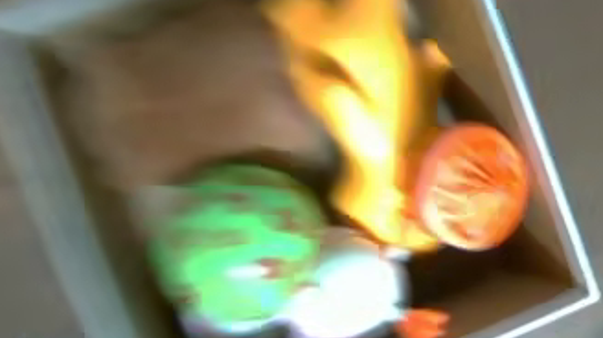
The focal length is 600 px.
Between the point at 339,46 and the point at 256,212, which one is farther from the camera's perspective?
the point at 339,46

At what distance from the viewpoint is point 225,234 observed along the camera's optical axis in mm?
229

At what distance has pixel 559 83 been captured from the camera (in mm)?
339

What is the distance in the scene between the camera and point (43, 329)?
1.083 ft

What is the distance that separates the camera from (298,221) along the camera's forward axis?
9.44 inches

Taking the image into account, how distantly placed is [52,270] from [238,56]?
0.168 meters

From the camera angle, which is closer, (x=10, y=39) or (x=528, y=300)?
(x=10, y=39)

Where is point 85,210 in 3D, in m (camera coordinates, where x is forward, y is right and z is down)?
(0.239, -0.085, 0.016)

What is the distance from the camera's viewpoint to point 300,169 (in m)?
0.276

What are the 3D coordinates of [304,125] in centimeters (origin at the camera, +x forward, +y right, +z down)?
(26.9, 0.2, -1.9)

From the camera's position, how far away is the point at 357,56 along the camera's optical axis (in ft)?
0.875

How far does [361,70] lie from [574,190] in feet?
0.532

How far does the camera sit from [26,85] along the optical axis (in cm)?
23.1

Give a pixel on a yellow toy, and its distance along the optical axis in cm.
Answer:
(364, 72), 26.6 cm

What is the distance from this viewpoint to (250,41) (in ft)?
0.843

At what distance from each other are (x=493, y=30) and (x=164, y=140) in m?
0.142
